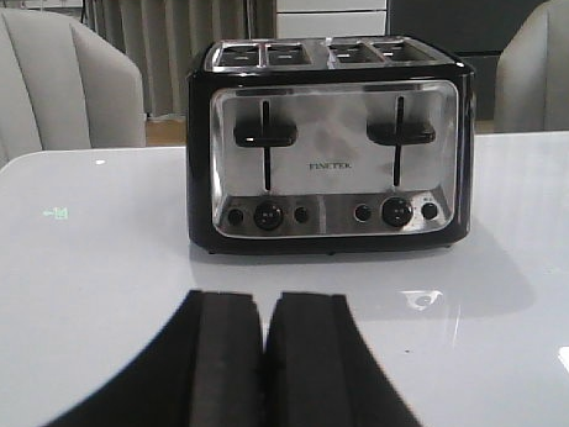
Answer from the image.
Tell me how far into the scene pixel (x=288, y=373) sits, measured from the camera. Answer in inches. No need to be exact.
4 inches
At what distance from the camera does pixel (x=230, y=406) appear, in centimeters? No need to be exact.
8 centimeters
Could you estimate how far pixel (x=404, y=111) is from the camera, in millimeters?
521 millimeters
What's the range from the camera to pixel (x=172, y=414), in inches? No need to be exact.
3 inches
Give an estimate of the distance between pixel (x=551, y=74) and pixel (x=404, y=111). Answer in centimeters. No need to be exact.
134 centimeters
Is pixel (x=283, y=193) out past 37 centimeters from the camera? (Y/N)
Y
